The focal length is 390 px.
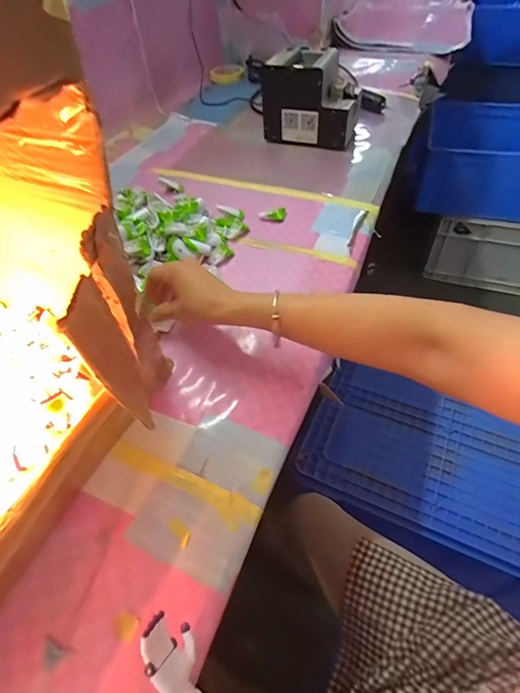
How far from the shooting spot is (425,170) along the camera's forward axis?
145.7cm

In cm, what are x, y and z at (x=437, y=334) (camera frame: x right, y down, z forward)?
(14.5, -1.0, 31.5)

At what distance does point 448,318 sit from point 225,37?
4.374ft

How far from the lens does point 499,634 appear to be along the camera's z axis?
434 millimetres

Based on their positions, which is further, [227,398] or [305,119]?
[305,119]

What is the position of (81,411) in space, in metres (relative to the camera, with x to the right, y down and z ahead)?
(-0.192, 0.070, 0.414)

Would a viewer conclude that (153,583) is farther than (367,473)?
No

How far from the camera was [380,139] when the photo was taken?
92.2cm

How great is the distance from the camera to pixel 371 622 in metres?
0.501

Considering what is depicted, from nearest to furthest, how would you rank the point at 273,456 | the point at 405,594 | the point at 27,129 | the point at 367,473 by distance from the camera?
the point at 27,129 → the point at 273,456 → the point at 405,594 → the point at 367,473

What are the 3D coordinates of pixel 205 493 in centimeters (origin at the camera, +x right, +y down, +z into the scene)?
(-5.2, 14.2, 37.2)

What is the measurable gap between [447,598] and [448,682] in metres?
0.082

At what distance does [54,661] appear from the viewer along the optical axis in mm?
295

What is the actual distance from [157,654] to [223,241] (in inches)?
20.26

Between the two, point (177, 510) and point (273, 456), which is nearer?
point (177, 510)

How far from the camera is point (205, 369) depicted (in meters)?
0.477

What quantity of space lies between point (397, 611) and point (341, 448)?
0.348 m

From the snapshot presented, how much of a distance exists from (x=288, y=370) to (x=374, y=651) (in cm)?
37.6

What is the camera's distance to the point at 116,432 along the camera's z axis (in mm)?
405

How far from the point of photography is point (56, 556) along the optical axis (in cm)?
34.2

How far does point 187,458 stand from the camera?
398 mm

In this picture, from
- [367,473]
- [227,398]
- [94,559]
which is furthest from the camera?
[367,473]

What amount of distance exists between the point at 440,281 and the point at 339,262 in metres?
1.208
